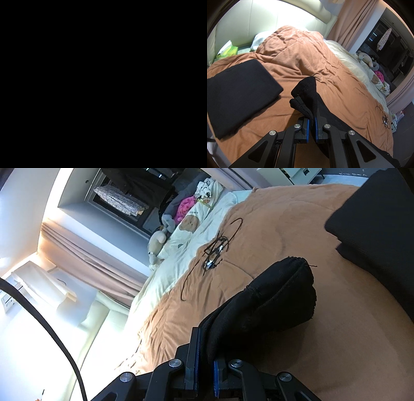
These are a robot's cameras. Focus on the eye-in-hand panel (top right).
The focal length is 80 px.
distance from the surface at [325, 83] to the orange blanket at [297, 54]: 22.9 cm
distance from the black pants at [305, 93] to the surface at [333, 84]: 41.9 cm
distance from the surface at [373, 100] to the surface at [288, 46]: 91.4 cm
